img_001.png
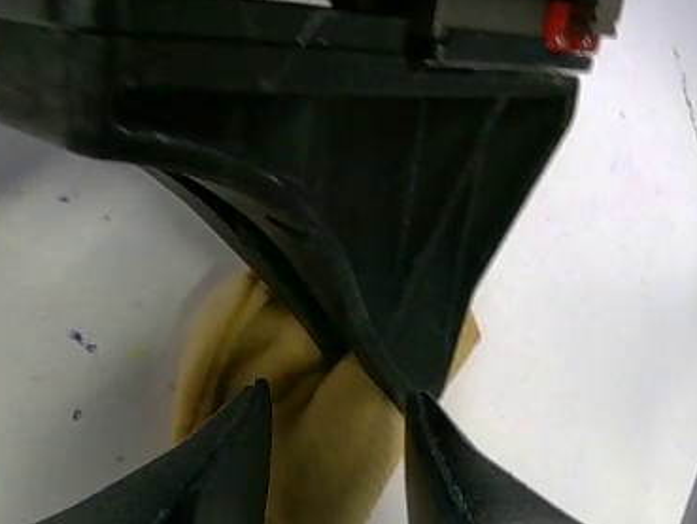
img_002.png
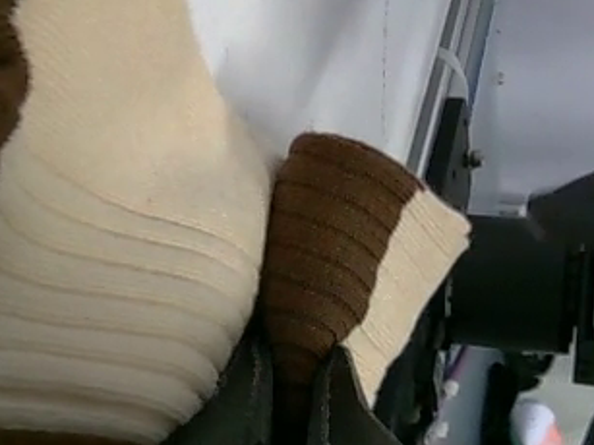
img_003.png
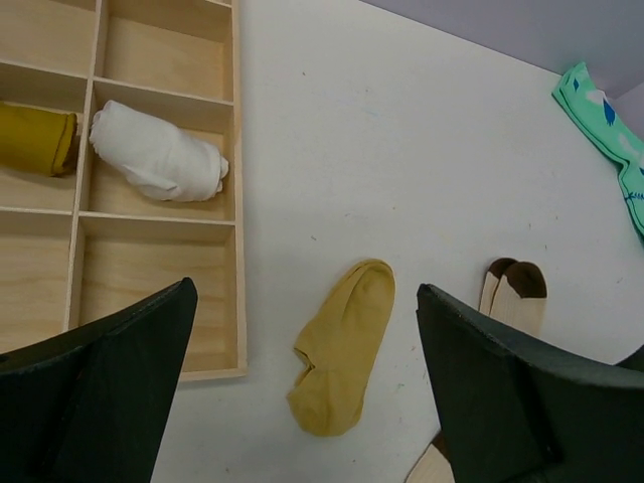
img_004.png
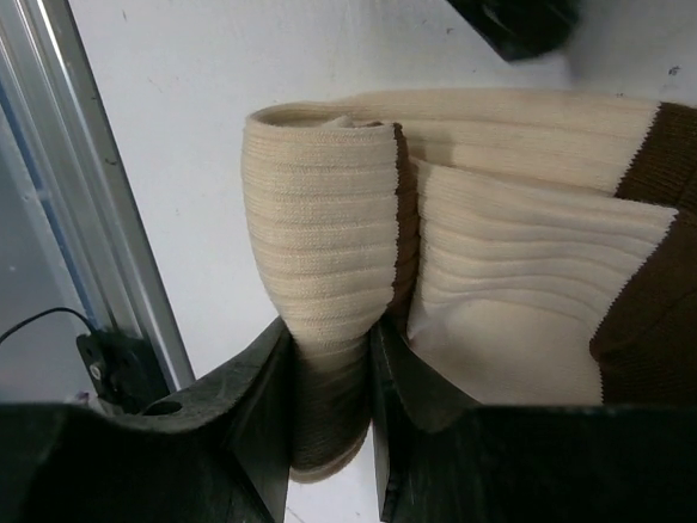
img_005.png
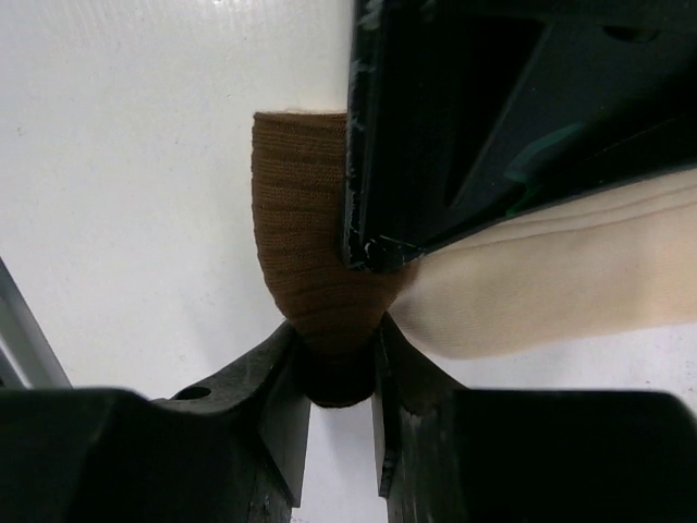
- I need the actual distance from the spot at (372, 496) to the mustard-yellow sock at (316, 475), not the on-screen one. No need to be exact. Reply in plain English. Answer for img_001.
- 16 mm or so.
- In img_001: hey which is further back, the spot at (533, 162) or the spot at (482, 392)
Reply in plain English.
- The more distant is the spot at (482, 392).
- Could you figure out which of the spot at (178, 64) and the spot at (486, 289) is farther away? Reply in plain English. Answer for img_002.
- The farther one is the spot at (486, 289).
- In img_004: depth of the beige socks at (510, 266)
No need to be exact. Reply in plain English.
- 111 mm or so.
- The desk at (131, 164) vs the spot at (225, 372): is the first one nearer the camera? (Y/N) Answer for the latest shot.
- N
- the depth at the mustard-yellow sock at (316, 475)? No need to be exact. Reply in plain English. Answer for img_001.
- Its depth is about 158 mm.
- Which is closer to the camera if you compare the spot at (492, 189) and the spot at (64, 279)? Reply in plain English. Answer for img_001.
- The closer one is the spot at (492, 189).
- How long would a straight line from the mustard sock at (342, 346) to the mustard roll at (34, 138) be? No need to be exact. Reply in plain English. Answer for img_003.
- It's about 287 mm.
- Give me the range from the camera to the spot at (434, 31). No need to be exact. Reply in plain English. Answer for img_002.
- Approximately 376 mm.
